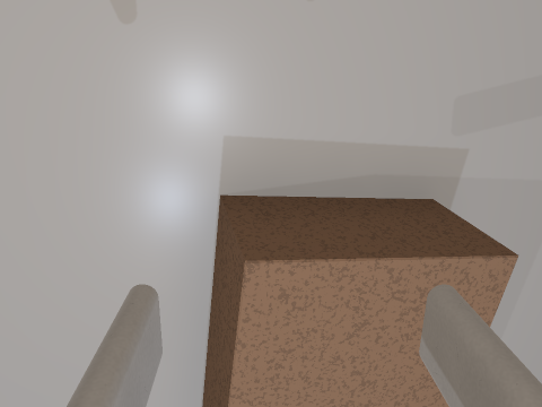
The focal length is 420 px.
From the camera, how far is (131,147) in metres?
0.217

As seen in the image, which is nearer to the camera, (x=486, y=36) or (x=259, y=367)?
(x=259, y=367)

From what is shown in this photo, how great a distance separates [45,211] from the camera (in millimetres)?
218

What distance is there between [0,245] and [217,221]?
117mm

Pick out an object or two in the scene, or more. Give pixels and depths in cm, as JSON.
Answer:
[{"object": "box", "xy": [338, 299], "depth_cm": 19.6}]

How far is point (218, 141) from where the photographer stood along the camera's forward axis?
0.745 ft

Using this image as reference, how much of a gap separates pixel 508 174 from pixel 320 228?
156mm

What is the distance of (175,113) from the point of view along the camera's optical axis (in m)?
0.215

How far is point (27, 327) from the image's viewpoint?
0.796 feet

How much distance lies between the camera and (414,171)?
0.267 meters

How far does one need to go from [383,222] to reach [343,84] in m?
0.079

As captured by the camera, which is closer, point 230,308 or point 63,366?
point 230,308

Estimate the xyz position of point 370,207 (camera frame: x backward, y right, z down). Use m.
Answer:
(-0.251, 0.059, 0.002)

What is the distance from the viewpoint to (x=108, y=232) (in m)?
0.232

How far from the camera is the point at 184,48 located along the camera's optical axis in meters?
0.204

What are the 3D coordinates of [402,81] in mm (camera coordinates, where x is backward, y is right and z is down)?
(-241, 74, -69)

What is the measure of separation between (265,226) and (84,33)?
0.124m
